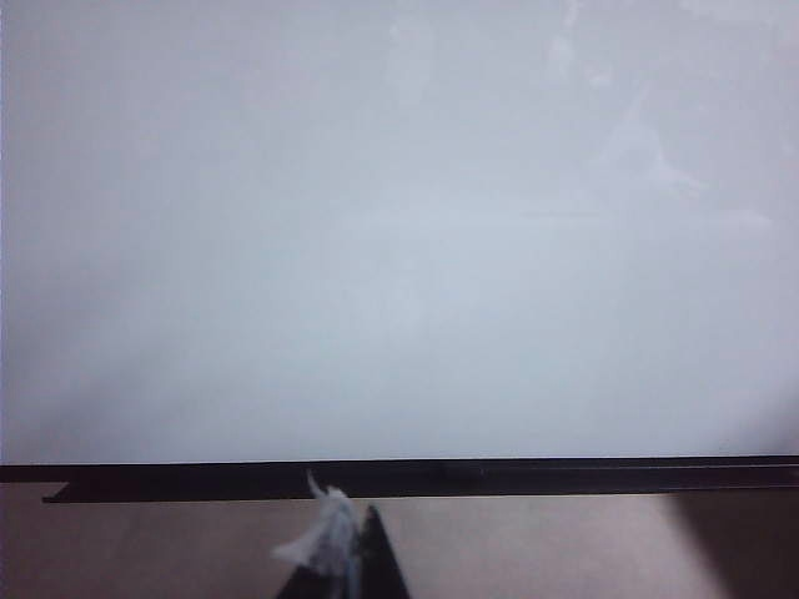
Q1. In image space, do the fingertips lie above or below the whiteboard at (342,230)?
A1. Below

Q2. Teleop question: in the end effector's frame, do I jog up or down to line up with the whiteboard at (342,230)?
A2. Down

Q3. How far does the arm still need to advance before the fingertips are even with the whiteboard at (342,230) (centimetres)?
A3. 29.8 centimetres

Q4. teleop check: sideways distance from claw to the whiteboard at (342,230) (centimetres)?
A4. Left by 4.0 centimetres

